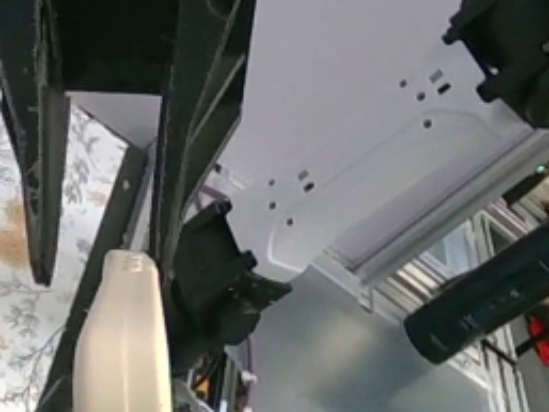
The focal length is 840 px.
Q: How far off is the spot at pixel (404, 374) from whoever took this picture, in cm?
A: 95.0
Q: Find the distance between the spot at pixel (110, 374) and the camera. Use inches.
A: 4.0
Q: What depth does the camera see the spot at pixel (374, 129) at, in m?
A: 0.564
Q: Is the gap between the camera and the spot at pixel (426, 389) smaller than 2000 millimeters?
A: yes
